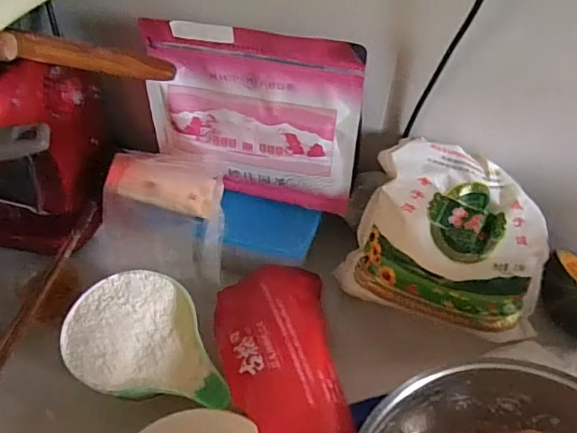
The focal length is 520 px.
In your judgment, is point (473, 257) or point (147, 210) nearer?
point (473, 257)

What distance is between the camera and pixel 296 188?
615 mm

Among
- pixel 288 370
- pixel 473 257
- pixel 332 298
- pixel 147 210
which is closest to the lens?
pixel 288 370

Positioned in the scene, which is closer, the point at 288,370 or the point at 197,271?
the point at 288,370

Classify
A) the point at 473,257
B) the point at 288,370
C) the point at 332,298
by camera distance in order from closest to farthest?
1. the point at 288,370
2. the point at 473,257
3. the point at 332,298

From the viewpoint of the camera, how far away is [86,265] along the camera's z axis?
0.638m

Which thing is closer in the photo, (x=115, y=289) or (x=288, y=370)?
(x=288, y=370)

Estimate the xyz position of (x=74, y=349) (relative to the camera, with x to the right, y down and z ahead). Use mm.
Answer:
(-209, 129, 510)

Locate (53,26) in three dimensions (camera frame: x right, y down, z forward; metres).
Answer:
(-0.284, -0.229, 0.631)

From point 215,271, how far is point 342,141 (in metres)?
0.202

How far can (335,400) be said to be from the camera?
471 mm

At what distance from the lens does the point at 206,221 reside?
1.914ft

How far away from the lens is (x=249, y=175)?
2.034 ft

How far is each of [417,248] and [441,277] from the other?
3.9cm

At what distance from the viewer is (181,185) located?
583mm

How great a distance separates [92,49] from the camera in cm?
48.8

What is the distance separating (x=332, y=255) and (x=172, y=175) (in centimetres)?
21.6

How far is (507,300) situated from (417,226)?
0.122 metres

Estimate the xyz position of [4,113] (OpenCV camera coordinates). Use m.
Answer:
(-0.278, -0.101, 0.511)

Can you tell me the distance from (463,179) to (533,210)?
0.078 metres

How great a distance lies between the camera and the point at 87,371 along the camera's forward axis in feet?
1.629

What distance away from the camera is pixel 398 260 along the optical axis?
553mm

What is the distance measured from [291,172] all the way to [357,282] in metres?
0.149
